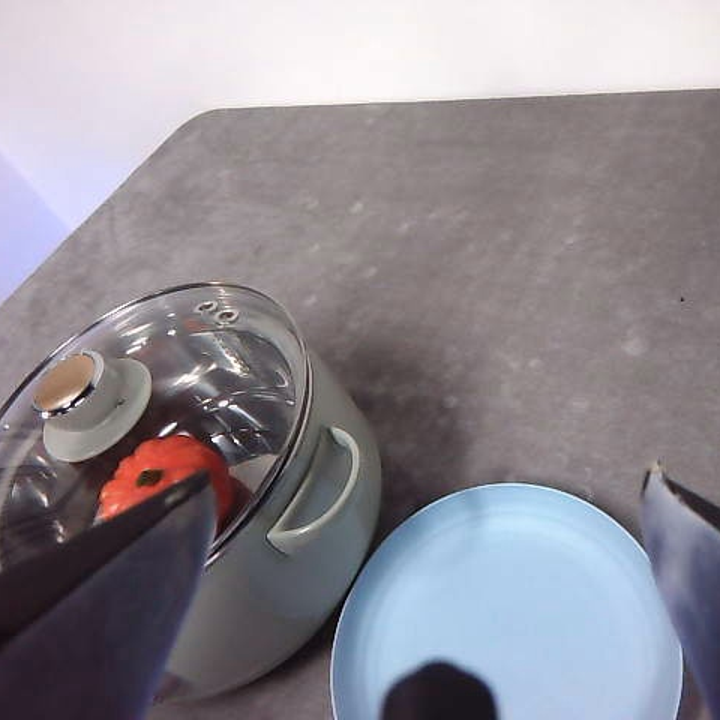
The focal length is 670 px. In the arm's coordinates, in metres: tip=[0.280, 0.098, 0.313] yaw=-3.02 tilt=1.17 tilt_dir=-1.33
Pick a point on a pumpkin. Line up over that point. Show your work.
Pumpkin: at (164, 473)
Going straight down, the gripper lands: below the image
Gap right in the image ≈ -0.226 m
Gap up in the image ≈ 0.178 m
Image right, in the arm's axes = (cos(yaw), sin(yaw)) = (cos(-3.02), sin(-3.02)) = (-0.993, -0.121)
Image up, in the arm's axes = (-sin(yaw), cos(yaw)) = (0.121, -0.993)
Move = gap right · image right + gap up · image up = -0.226 · (-0.993, -0.121) + 0.178 · (0.121, -0.993) = (0.246, -0.149) m
Goal = tip + move = (0.280, 0.098) + (0.246, -0.149) = (0.526, -0.051) m
Length of the move = √(0.246² + (-0.149)²) = 0.288 m
Lined up already (within 0.02 m)? 0.288 ≥ 0.02, so no
